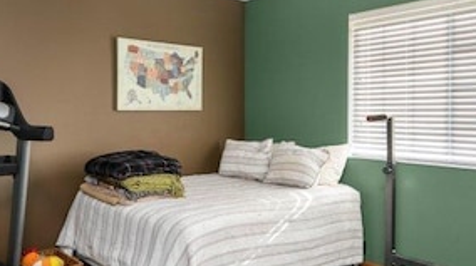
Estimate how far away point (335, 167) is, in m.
3.670
